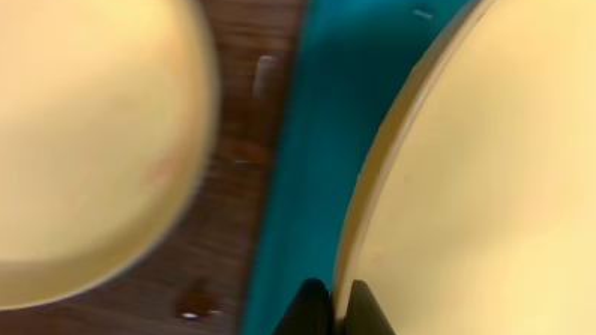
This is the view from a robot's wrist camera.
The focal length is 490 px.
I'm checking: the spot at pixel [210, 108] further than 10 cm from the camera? Yep
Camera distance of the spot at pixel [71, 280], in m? Maybe 0.228 m.
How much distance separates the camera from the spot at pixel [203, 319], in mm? Around 249 mm.
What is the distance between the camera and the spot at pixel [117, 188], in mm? Close to 238 mm.
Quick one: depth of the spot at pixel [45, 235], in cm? About 24.0 cm from the camera.
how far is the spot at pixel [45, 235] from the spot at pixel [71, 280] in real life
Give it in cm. About 2.8 cm apart.
